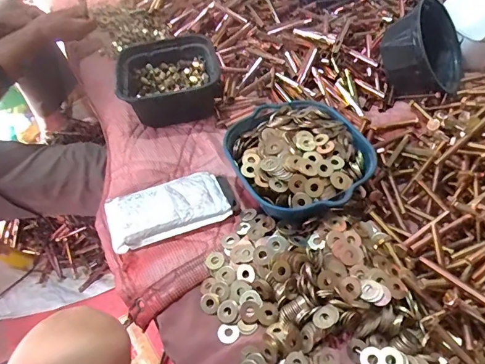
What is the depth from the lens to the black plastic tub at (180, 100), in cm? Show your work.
Edges: (115, 80), (221, 80)
True span parallel to the image plane ~ 18.4 cm
Apparent span = 221 - 115 = 106 px
Focal length ~ 390 px
Distance from the camera = focal length * true span / apparent span = 390 * 18.4 / 106 = 67.7 cm
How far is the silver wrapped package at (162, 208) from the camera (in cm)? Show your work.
Edges: (108, 230), (232, 189)
True span parallel to the image plane ~ 18.4 cm
Apparent span = sqrt((232 - 108)**2 + (230 - 189)**2) = 131 px
Distance from the camera = focal length * true span / apparent span = 390 * 18.4 / 131 = 54.8 cm
